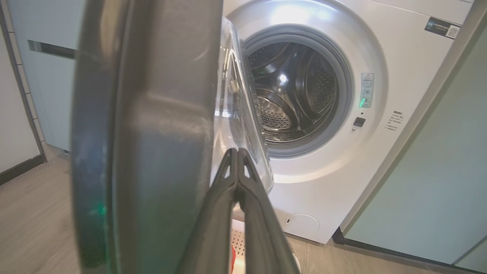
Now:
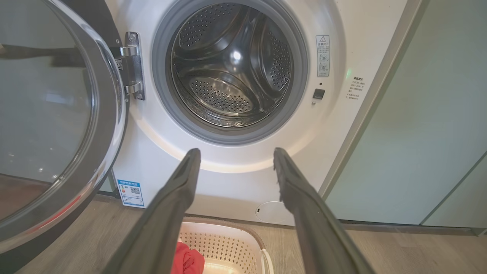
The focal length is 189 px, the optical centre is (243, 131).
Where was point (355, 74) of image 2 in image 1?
[395, 108]
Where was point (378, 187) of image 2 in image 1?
[410, 218]
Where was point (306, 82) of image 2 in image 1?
[348, 110]
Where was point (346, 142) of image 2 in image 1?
[381, 168]
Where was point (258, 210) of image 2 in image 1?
[288, 220]
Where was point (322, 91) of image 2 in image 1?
[363, 120]
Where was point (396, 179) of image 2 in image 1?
[429, 212]
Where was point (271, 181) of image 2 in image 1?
[304, 195]
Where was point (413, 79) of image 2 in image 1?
[452, 118]
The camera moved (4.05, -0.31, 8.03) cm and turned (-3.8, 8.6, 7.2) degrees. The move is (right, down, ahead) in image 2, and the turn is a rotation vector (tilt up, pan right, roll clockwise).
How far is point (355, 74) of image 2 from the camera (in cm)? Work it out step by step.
Same point in image 1: (395, 108)
Lens distortion: small
Without the rotation = (395, 108) rotated by (3.8, -8.6, -7.2) degrees = (350, 82)
Parallax in y = 82 - 74 = 8 px, too small to triangulate
Depth by eye ≈ 38.1 cm
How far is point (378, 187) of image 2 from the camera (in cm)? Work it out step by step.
Same point in image 1: (410, 218)
Lens distortion: too large to triangulate
Depth by eye ≈ 55.0 cm
